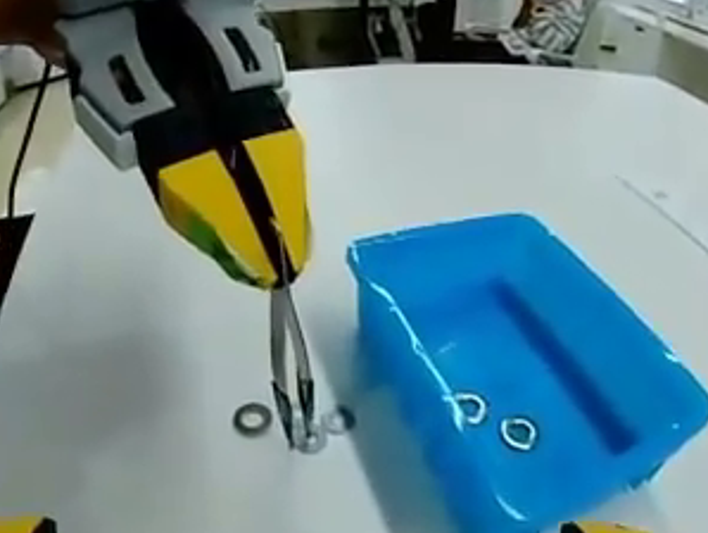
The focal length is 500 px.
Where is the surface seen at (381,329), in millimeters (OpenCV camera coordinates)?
(13, 30, 242)

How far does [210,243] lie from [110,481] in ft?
0.436

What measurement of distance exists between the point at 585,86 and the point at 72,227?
823mm

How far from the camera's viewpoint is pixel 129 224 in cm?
37.8

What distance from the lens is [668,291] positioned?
32.6 cm

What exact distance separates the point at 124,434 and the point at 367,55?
7.670 feet

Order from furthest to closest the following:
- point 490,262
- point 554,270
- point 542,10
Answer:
point 542,10 > point 490,262 > point 554,270

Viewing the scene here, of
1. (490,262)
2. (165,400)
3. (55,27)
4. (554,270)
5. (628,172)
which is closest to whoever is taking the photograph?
(55,27)

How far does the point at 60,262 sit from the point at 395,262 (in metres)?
0.252

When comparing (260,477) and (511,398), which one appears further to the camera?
(511,398)

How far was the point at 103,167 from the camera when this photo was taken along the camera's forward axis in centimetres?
47.3

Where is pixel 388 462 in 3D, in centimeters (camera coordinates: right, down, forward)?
(1.7, 8.9, 21.7)

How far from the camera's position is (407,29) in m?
2.198

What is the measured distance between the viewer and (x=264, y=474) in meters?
0.209

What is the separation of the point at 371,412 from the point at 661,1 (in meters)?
5.845

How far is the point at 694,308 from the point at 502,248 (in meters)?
0.168

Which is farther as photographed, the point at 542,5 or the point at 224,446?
the point at 542,5

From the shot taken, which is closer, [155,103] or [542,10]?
[155,103]

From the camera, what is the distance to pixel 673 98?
830mm

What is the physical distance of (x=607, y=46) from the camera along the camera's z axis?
3.152 meters

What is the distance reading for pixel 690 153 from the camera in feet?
1.876

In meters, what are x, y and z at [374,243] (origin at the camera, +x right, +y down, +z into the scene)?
(0.011, -0.012, 0.265)

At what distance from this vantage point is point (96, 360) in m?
0.259
